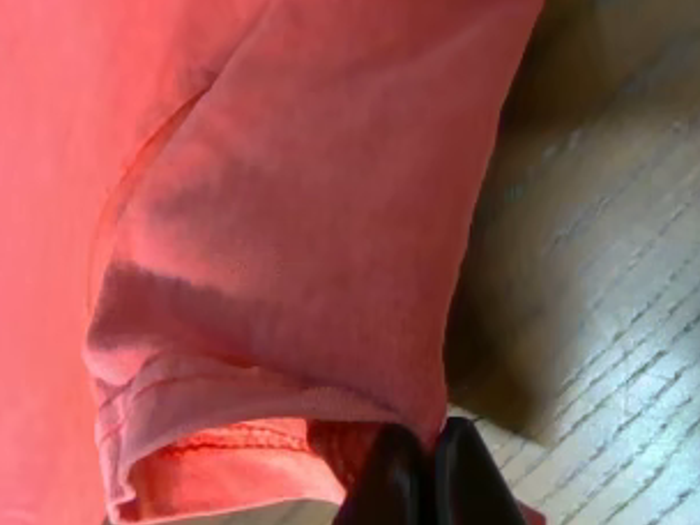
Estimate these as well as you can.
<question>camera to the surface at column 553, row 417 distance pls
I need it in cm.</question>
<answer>~19.4 centimeters</answer>
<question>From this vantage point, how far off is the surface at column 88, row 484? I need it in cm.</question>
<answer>~27.2 centimeters</answer>
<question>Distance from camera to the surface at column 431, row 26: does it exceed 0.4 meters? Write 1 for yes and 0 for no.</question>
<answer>0</answer>
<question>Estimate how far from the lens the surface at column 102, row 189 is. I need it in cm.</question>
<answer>~23.6 centimeters</answer>
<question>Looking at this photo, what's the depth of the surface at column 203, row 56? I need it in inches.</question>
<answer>~8.0 inches</answer>
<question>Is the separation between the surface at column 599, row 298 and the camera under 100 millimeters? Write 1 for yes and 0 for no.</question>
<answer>0</answer>
